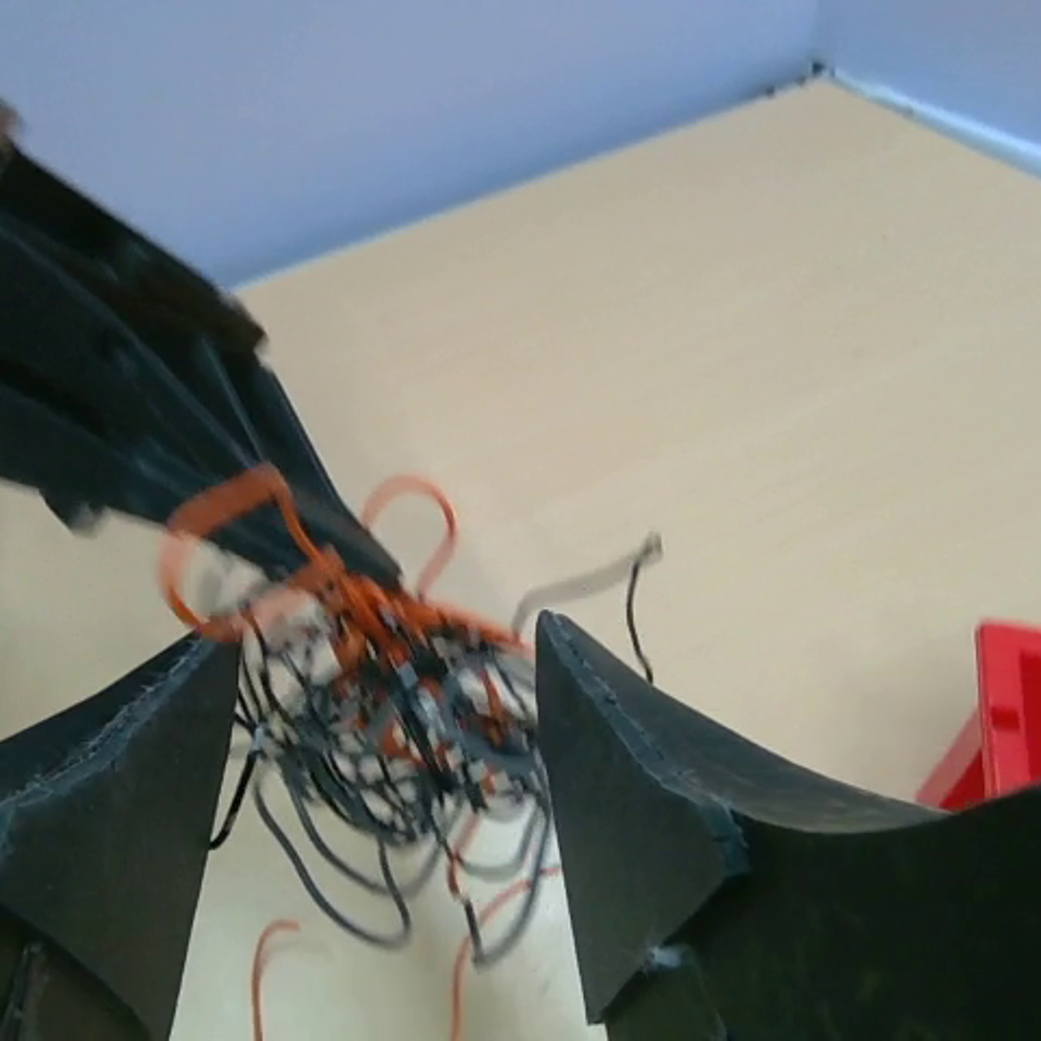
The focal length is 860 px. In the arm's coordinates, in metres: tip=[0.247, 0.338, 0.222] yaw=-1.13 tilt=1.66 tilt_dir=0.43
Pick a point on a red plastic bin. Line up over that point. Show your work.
Red plastic bin: at (1013, 716)
Where the gripper would land: (493, 994)
Gap right in the picture ≈ 0.160 m
Gap up in the picture ≈ 0.042 m
Picture right, in the arm's axes = (cos(yaw), sin(yaw)) = (cos(-1.13), sin(-1.13)) = (0.427, -0.904)
Picture up, in the arm's axes = (-sin(yaw), cos(yaw)) = (0.904, 0.427)
Move = gap right × picture right + gap up × picture up = 0.160 × (0.427, -0.904) + 0.042 × (0.904, 0.427) = (0.106, -0.127) m
New position = tip + move = (0.247, 0.338) + (0.106, -0.127) = (0.353, 0.211) m
Distance to move = √(0.106² + (-0.127)²) = 0.165 m
Lined up before the move (within 0.02 m)? 0.165 ≥ 0.02, so no
